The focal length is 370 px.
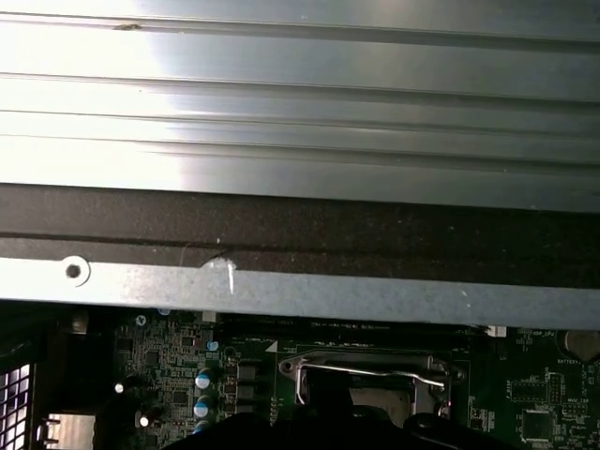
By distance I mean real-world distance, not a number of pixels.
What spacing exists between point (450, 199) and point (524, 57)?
0.325 feet

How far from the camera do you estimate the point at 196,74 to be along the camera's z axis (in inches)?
9.21

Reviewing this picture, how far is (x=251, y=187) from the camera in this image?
0.239m

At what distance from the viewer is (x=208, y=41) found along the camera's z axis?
0.233 m

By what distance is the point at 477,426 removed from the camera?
0.202 m

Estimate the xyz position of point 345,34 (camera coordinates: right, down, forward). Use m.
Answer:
(0.029, -0.124, 0.233)

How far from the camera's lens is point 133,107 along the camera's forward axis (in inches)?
9.28

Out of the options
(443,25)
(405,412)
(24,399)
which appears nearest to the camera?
(24,399)

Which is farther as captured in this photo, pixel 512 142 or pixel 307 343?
pixel 512 142

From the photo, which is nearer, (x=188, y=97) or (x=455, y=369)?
(x=455, y=369)

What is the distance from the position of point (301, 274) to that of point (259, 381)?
16.5 centimetres

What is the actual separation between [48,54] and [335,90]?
184 mm

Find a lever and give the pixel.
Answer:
(375,372)

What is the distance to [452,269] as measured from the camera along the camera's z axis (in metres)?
0.058

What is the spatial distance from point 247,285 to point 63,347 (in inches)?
7.04

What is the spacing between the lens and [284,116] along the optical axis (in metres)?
0.236

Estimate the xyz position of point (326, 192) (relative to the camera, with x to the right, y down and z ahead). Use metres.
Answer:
(0.017, -0.024, 0.240)

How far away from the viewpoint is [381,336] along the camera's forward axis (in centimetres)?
20.3
